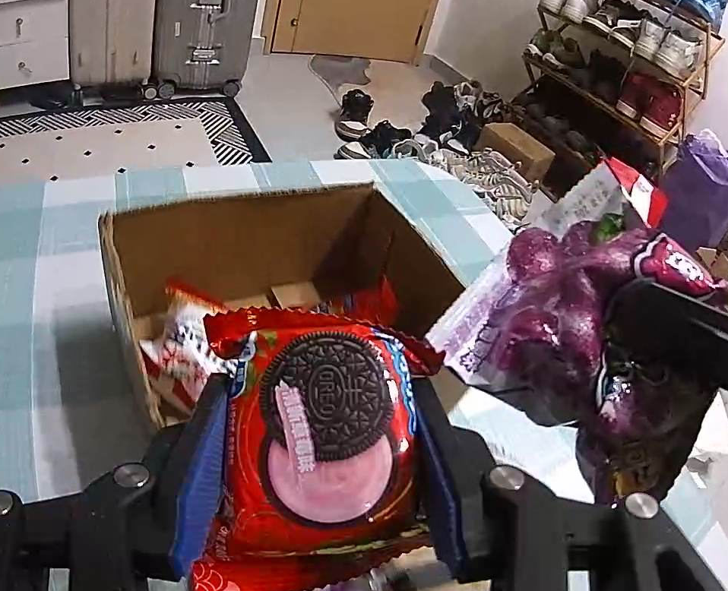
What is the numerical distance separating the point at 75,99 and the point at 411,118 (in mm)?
1302

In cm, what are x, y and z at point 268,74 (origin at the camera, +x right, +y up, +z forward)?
(-39.1, 93.3, 179.5)

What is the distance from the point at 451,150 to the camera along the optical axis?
1.572m

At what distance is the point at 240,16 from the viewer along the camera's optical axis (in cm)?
134.7

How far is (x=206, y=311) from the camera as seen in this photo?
0.284 metres

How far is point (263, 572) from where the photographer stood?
0.310ft

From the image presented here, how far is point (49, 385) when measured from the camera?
26.7cm

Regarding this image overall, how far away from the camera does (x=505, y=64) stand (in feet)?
6.551

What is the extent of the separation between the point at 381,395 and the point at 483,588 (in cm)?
20.8

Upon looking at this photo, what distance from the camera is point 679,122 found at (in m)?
1.222

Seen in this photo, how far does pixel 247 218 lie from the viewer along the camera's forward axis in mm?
303

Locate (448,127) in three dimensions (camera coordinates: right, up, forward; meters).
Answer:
(0.320, 0.609, 1.625)

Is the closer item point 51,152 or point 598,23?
point 51,152

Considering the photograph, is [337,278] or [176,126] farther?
[176,126]

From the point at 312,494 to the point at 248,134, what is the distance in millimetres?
1467

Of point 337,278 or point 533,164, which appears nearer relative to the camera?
point 337,278

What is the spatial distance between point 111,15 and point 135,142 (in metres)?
0.463
